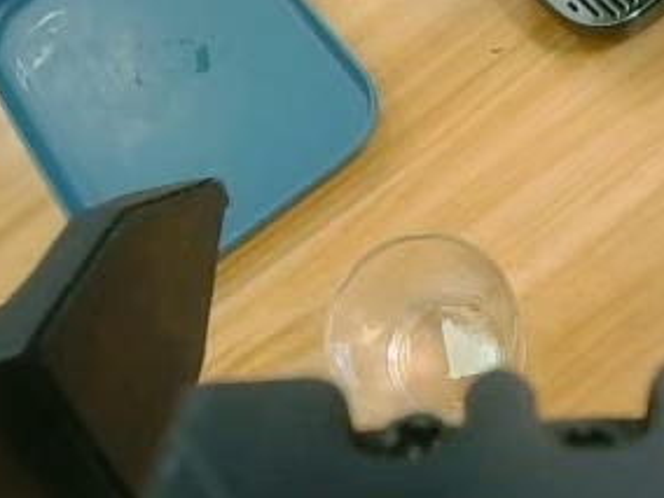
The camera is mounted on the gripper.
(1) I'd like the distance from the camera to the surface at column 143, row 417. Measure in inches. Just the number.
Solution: 3.9
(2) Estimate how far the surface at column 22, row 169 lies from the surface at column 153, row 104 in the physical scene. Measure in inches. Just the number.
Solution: 3.2
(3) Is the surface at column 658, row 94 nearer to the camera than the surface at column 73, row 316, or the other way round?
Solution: surface at column 73, row 316
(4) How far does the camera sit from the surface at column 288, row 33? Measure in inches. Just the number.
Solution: 16.1
